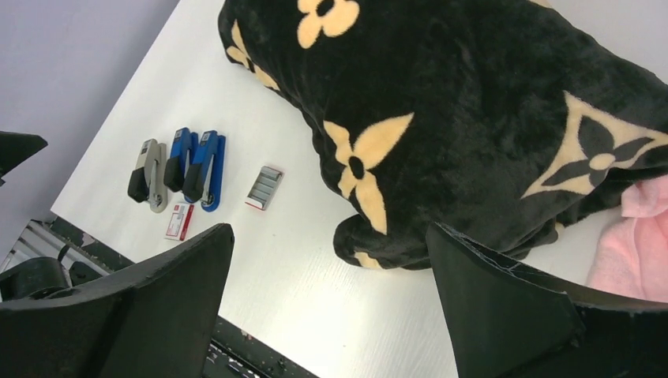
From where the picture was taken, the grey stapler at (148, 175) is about 0.63 metres away.
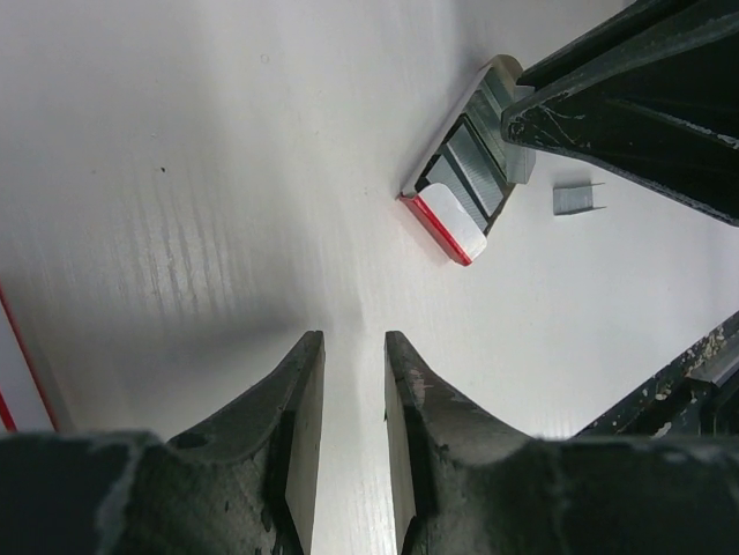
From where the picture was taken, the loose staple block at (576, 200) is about 0.25 metres away.
